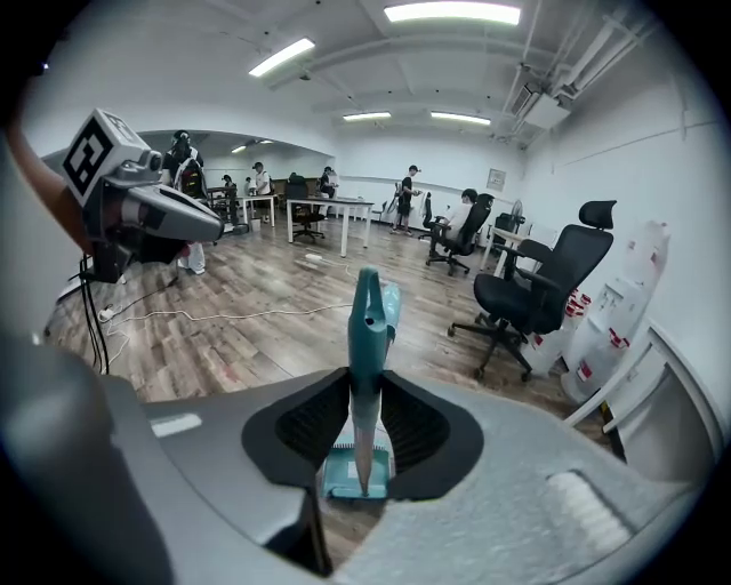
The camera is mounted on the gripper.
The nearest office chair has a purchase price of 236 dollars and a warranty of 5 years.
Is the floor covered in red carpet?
No, it's wood-look planks
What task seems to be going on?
Gripping a teal-handled tool, perhaps to sweep
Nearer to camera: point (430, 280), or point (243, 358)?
point (243, 358)
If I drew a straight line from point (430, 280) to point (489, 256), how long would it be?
2.73 metres
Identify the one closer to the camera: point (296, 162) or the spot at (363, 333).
the spot at (363, 333)
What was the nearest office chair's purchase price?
236 dollars
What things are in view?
Office chairs, tables, people, a gripper, a teal tool, cables
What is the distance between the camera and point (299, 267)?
1.95 metres
